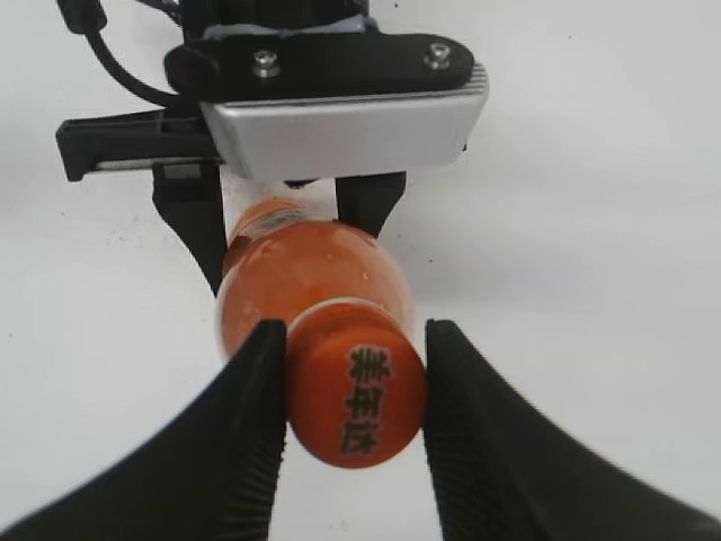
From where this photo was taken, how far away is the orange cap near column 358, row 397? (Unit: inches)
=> 4.1 inches.
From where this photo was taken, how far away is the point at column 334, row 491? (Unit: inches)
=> 14.4 inches.
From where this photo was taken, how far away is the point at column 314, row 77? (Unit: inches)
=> 5.2 inches.
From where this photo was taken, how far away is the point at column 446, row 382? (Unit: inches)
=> 3.7 inches.
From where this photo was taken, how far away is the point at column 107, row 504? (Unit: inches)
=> 2.4 inches.
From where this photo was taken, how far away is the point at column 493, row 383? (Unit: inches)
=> 3.6 inches.
